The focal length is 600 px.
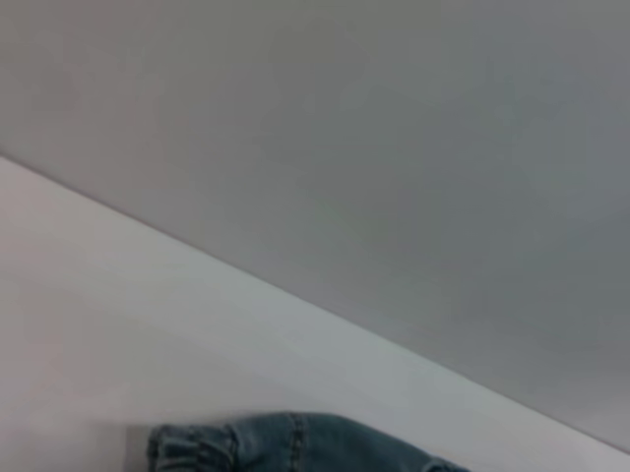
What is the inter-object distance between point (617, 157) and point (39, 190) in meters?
0.396

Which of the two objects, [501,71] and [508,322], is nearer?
[501,71]

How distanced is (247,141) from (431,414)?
28.6cm

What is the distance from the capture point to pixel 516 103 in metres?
0.383

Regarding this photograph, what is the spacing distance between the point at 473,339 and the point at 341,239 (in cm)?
18.4

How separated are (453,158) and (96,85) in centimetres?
23.9

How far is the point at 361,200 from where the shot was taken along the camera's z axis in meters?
0.446

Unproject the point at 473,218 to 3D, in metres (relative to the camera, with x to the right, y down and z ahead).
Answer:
(0.126, -0.015, 0.458)

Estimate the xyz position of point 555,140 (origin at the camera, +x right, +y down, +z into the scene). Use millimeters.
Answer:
(165, -66, 403)

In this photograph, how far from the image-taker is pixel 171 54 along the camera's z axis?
0.365 meters

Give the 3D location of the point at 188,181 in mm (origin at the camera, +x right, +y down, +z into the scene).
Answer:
(-86, -42, 434)

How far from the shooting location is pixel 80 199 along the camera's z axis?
436mm

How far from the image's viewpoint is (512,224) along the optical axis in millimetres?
461

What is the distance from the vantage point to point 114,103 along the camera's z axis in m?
0.389

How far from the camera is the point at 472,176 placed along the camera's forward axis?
428 millimetres

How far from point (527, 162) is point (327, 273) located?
0.591 ft

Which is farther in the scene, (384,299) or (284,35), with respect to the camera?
(384,299)

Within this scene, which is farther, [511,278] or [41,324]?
[511,278]

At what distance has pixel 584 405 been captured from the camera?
63.8 centimetres

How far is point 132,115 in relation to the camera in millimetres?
395

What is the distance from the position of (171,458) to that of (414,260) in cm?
25.2
